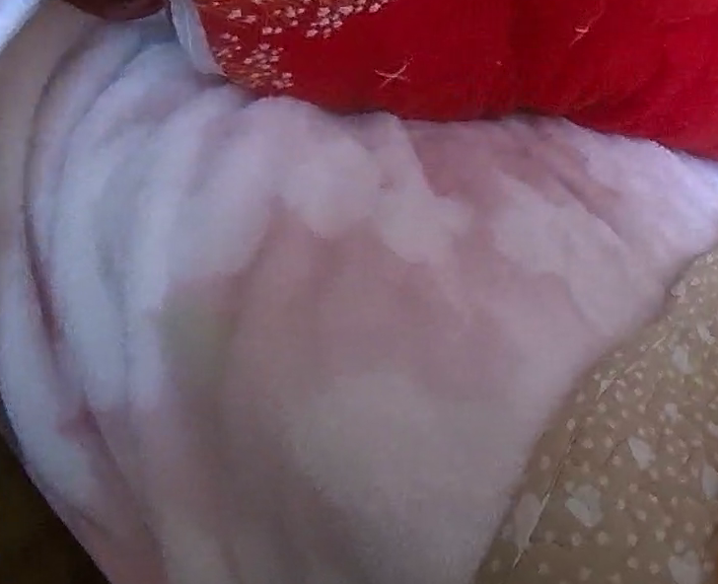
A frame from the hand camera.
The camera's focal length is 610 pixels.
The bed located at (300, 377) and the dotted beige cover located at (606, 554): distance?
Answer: 102 millimeters
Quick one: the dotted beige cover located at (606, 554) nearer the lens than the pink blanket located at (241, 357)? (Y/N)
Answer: Y
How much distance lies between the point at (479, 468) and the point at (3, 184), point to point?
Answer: 229 millimeters
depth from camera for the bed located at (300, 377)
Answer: 175 millimeters
